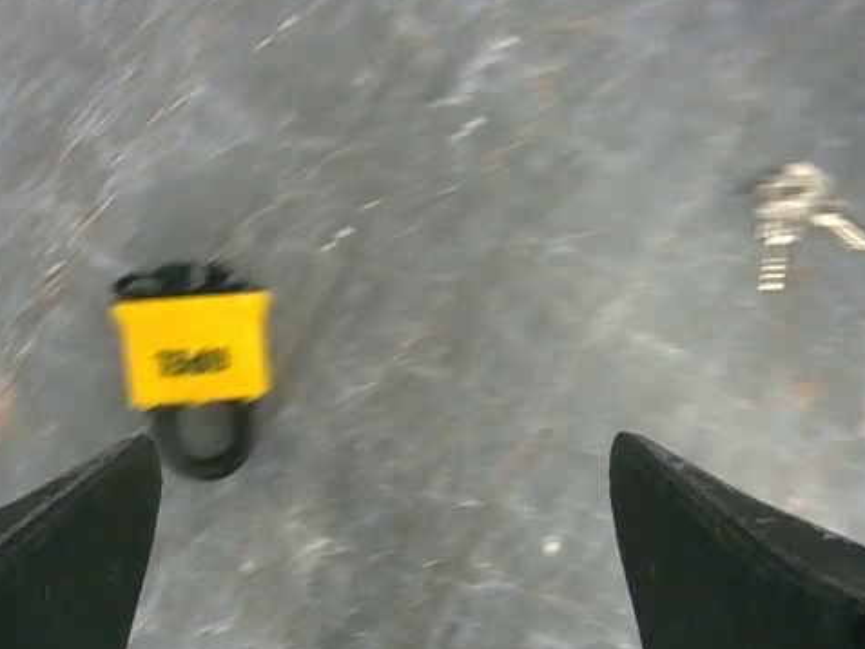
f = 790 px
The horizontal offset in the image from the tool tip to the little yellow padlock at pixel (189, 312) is 6 cm to the left.
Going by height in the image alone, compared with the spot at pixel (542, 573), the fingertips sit higher.
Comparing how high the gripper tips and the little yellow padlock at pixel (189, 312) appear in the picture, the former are lower.
